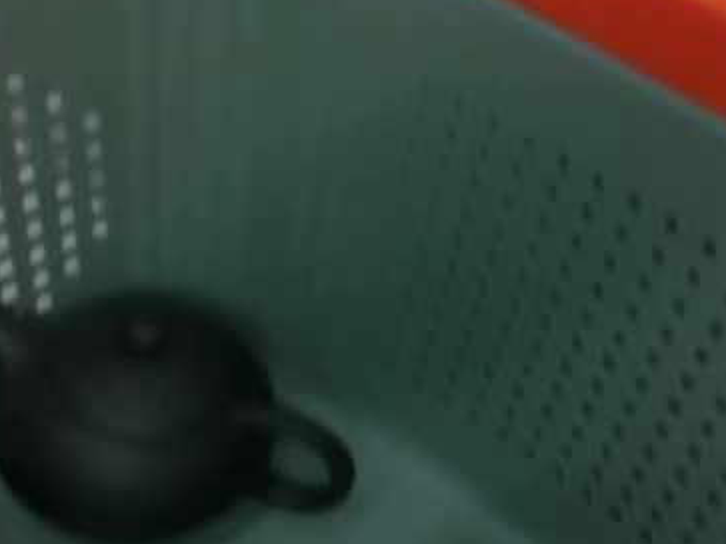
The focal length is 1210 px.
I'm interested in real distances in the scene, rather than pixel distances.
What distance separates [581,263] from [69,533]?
157 mm

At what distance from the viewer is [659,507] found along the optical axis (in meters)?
0.328

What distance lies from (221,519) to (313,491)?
0.028m

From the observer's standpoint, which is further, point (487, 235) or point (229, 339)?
point (229, 339)

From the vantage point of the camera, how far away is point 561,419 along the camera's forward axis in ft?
1.094

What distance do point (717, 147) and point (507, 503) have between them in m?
0.152

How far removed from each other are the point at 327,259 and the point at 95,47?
8.8 cm

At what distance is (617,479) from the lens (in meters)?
0.332

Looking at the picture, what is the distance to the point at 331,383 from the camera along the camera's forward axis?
15.41 inches

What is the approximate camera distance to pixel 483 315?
33.0 cm

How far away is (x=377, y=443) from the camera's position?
1.270ft

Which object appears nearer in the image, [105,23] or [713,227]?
[713,227]

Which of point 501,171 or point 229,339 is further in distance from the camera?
point 229,339

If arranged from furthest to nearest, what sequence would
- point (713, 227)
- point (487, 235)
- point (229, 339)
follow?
point (229, 339) > point (487, 235) > point (713, 227)

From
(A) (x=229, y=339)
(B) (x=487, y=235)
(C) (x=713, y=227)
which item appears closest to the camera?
(C) (x=713, y=227)

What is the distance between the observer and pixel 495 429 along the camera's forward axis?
13.92 inches

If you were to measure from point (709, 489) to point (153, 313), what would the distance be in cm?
15.8

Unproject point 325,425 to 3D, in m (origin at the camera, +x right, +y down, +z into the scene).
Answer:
(-0.012, 0.049, 0.389)

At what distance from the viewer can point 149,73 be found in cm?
33.3

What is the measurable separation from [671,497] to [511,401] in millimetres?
51

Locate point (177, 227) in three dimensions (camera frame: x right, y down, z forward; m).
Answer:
(-0.057, -0.014, 0.373)

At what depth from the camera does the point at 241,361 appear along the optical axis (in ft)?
1.163

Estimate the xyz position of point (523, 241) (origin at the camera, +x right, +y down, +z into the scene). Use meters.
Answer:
(0.041, -0.008, 0.306)
